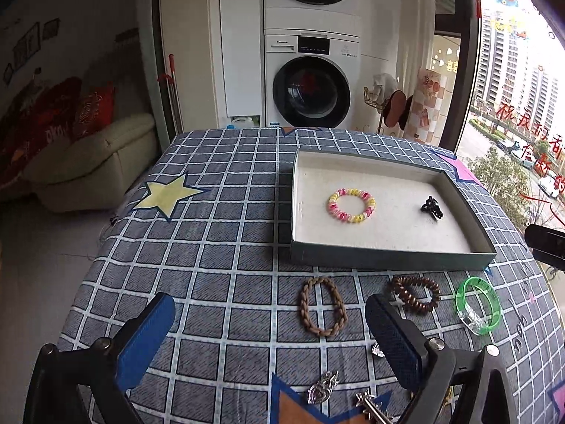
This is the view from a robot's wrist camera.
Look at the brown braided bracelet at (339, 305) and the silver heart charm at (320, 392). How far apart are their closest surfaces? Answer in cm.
roughly 3.3 cm

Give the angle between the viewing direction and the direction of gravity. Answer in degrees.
roughly 49 deg

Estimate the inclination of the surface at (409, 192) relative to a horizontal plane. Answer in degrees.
roughly 1 deg

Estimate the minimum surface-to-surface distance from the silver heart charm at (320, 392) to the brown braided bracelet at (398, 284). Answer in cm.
roughly 9.5 cm

